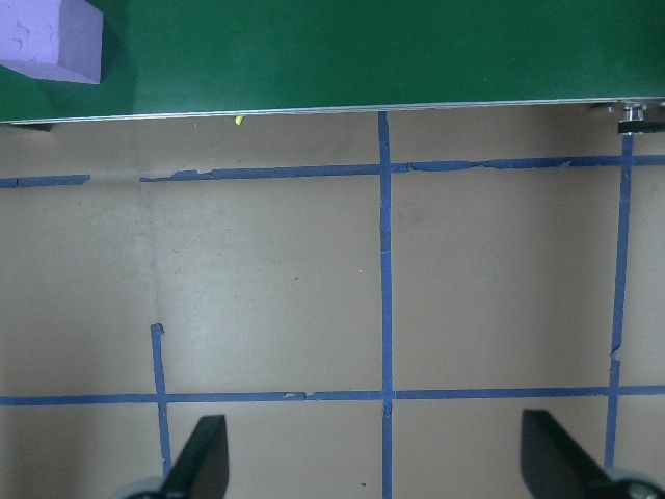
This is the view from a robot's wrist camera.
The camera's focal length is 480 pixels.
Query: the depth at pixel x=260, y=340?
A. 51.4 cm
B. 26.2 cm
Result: A.
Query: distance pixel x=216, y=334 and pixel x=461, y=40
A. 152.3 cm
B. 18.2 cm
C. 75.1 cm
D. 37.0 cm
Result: D.
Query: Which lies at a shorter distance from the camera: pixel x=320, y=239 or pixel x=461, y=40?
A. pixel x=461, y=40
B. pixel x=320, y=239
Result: A.
